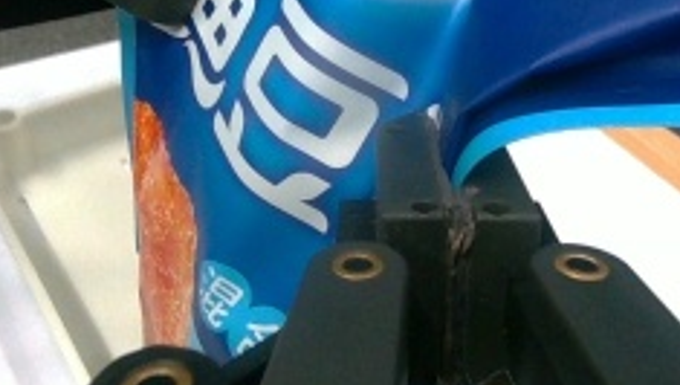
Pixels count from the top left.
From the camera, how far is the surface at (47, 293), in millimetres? About 279 millimetres.
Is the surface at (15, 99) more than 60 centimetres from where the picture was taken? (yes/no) no
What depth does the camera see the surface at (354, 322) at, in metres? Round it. About 0.06 metres.
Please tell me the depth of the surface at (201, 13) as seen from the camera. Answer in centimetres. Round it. I'd say 14 centimetres.
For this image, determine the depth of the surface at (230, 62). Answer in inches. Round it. It's about 6 inches away.
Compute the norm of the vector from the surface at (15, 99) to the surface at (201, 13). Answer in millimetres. Approximately 291 millimetres.
